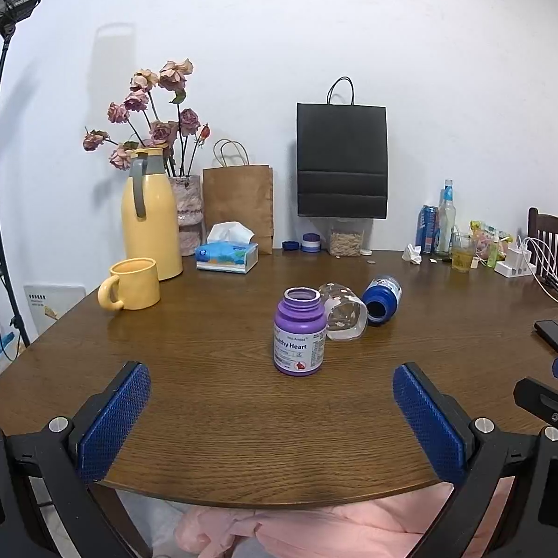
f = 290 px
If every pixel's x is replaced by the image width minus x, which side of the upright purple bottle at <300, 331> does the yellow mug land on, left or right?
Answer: Right
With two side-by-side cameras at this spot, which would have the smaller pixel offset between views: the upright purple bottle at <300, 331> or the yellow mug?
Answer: The yellow mug
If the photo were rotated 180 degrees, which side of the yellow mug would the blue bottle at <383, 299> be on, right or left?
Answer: Left
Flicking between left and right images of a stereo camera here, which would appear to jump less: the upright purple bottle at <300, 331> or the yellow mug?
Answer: The yellow mug
